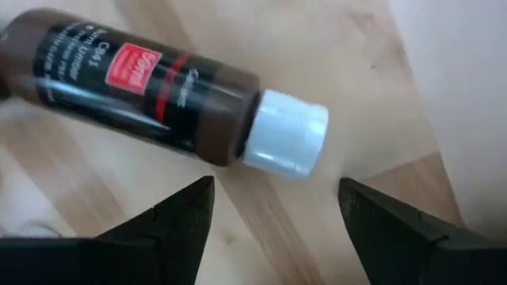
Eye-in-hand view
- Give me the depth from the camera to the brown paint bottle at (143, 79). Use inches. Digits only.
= 3.1
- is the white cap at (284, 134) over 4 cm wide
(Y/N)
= N
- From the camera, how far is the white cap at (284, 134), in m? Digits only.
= 0.083
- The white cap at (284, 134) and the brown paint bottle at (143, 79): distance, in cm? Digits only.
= 4.7
